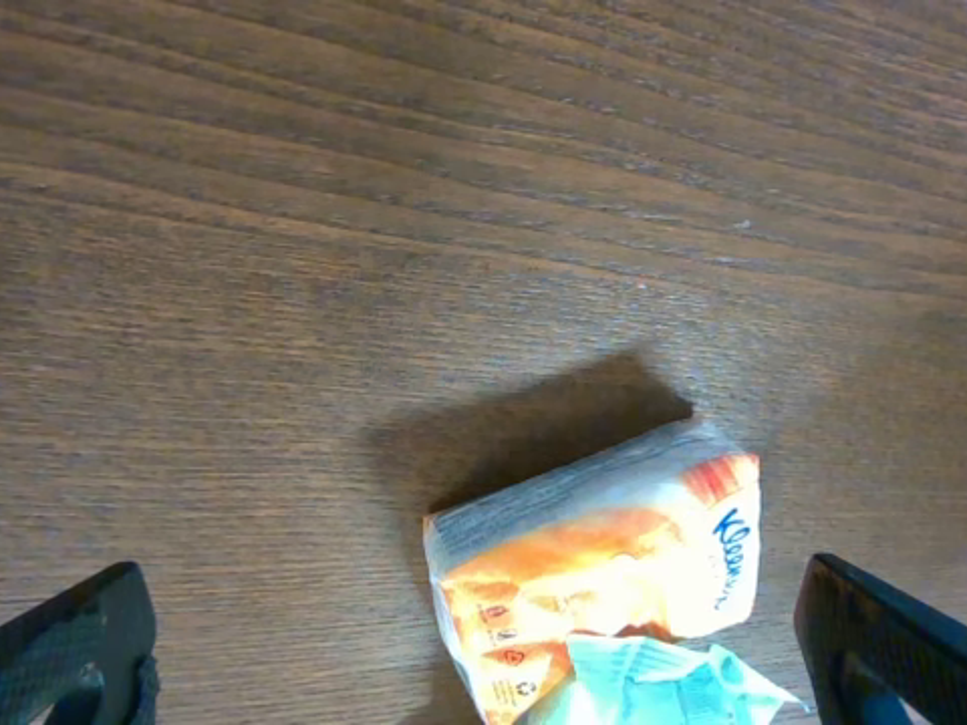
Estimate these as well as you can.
> I need to line up with the orange pack at (609, 554). How far sideways? (Unit: inches) Reply in plain English.
The lateral move that lines the hand up with the orange pack at (609, 554) is 1.1in to the right.
> Give me the depth of the orange pack at (609, 554). (Unit: inches) Reply in plain English.
The distance from the camera to the orange pack at (609, 554) is 5.4in.
